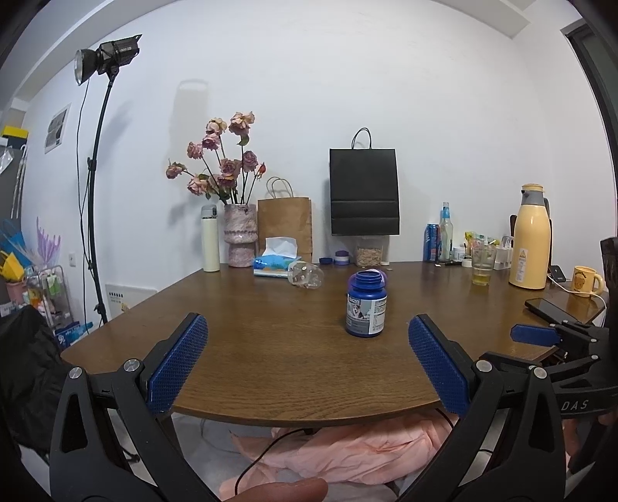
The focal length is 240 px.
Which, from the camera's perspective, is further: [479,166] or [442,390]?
[479,166]

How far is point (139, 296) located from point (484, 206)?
1839 mm

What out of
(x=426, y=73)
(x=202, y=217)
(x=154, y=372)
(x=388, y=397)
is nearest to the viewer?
(x=154, y=372)

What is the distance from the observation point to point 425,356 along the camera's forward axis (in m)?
0.087

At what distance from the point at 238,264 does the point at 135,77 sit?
1290 millimetres

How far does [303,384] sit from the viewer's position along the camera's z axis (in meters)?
0.241

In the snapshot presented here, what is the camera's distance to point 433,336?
0.278 ft

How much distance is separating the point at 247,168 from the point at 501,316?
32.98 inches

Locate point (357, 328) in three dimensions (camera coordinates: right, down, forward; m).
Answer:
(0.079, 0.127, 0.351)

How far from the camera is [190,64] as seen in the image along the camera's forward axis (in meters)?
0.848

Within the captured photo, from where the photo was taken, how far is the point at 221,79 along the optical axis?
0.869m

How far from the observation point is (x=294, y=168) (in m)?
0.931

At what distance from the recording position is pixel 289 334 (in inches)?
14.40

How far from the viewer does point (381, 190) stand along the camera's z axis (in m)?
0.810

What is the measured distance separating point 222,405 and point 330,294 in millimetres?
408

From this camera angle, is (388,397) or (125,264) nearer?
(388,397)

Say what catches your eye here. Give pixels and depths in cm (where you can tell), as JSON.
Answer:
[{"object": "black bag", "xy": [363, 191], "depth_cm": 82.0}, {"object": "brown bag", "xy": [284, 226], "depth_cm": 89.9}, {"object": "wooden table", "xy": [270, 347], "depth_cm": 32.6}, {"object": "clear plastic cup", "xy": [306, 273]}, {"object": "tissue box", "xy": [277, 260], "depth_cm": 73.0}, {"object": "blue bottle", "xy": [366, 305], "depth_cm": 34.2}]

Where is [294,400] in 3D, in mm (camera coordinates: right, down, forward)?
(-13, 163, 214)
